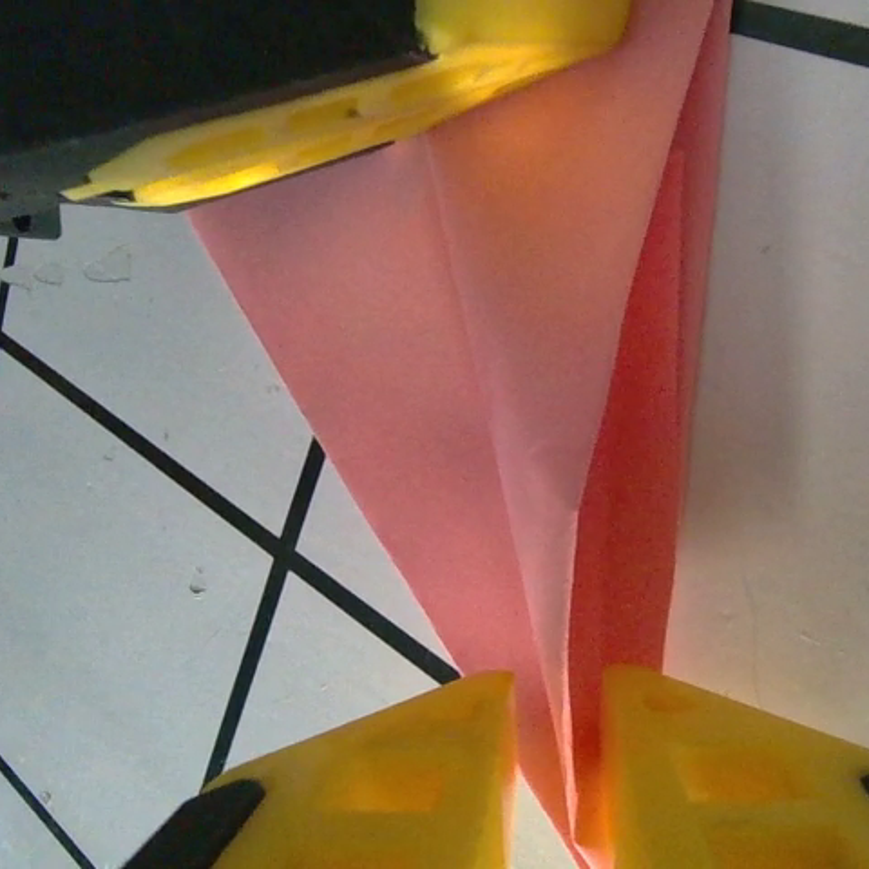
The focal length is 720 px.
Prompt: Could you tell me the side and height adjustment to line the gripper up with the paper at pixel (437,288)? A rough figure will do. Reply in plain English.
Response: Approximately 2 centimetres left and 5 centimetres up.

Prompt: Work out how far the paper is from the camera's viewpoint. A rough figure will do. Reply in plain English.
Response: The camera is 11 centimetres from the paper.

